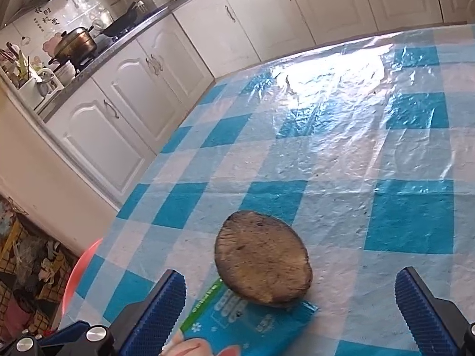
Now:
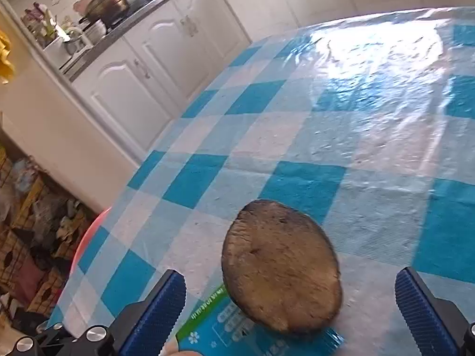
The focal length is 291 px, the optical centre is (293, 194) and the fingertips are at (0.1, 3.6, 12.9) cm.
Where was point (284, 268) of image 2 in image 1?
[265, 258]
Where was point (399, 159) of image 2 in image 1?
[348, 169]
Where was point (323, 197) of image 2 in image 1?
[290, 205]
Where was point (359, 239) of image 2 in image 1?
[321, 232]
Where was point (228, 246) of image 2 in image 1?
[218, 247]
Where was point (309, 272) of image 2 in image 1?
[284, 258]
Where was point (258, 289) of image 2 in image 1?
[247, 274]
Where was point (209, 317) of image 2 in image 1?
[207, 308]
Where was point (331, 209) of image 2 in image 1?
[298, 214]
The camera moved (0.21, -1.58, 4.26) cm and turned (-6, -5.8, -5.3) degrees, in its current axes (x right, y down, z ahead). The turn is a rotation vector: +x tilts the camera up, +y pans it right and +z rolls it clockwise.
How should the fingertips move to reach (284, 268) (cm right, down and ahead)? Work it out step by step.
In image 1: (265, 258)
Lens distortion: small
Without the rotation = (265, 258) rotated by (6, 5.8, 5.3) degrees = (290, 225)
Shift in y = 225 - 268 = -43 px
Pixels from centre = 225 - 194 = 31 px
Depth = (focal length * move down - pixels from centre * move ahead) / shift = (291 * (-1.58) - 31 * 4.26) / (-43) = (-459.78 - 132.06) / (-43) = -591.84 / (-43) = 13.8 cm
Right of the camera = (x - centre x) * depth / focal length = (284 - 293) * 13.8 / 291 = -0.4 cm
Down from the camera = (y - centre y) * depth / focal length = (268 - 194) * 13.8 / 291 = 3.5 cm
From the fingertips = (right, down, depth) - fingertips = (-0.4, 3.5, 13.8) - (0.1, 3.6, 12.9) = (-0.5, -0.1, 0.9) cm
Between the fingers? maybe
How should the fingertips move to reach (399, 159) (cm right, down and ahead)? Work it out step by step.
In image 1: (348, 169)
Lens distortion: too large to triangulate
Depth by eye ≈ 17.3 cm
Right of the camera ≈ 6.6 cm
Down from the camera ≈ -2.2 cm
From the fingertips = (right, down, depth) - fingertips = (6.6, -2.2, 17.3) - (0.1, 3.6, 12.9) = (6.5, -5.8, 4.4) cm
Between the fingers? no
